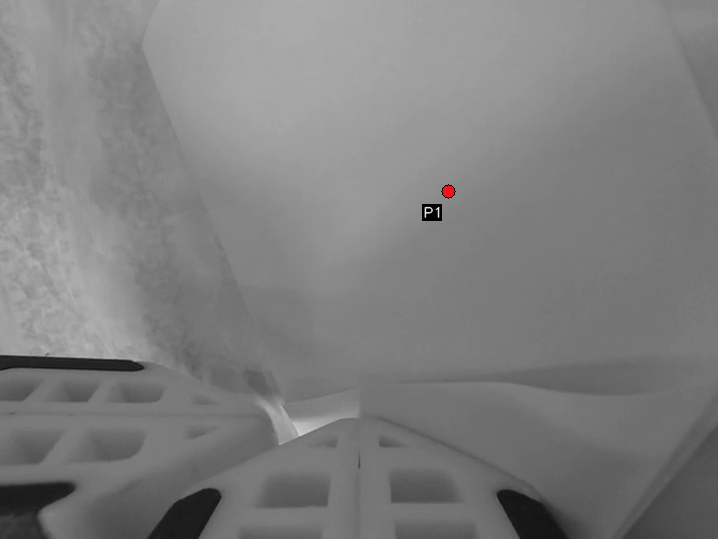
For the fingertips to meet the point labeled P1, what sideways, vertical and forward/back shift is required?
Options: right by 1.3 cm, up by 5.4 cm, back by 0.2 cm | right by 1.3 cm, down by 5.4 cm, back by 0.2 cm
right by 1.3 cm, up by 5.4 cm, back by 0.2 cm
